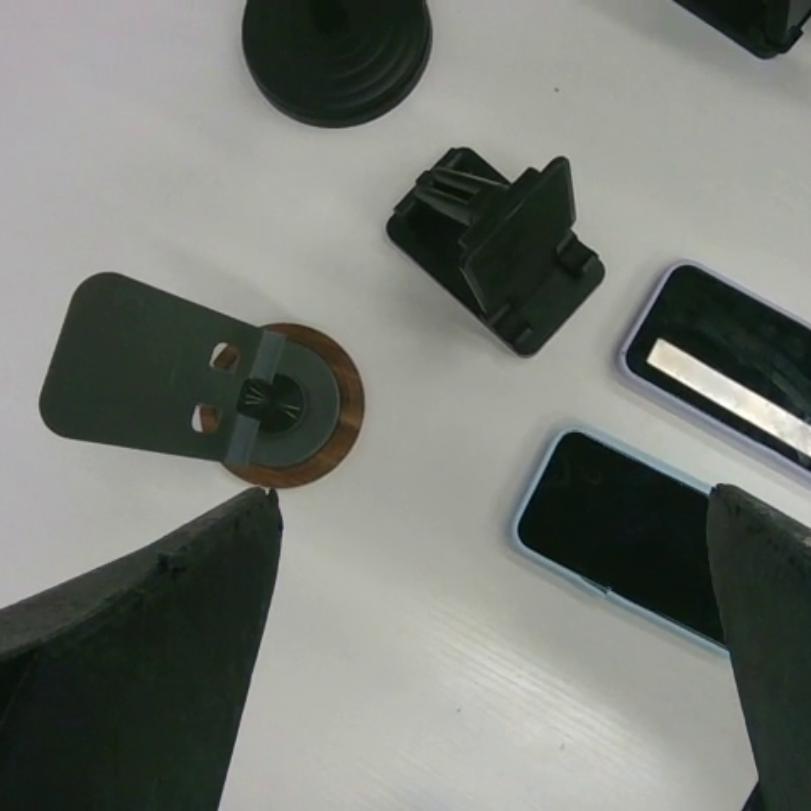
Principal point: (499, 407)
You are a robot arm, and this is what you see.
Question: Give the copper-rimmed disc's location relative to the fingertip point as (x, y, z) in meters; axes follow the camera with x right, y down, z forward.
Answer: (-0.106, 0.017, 0.258)

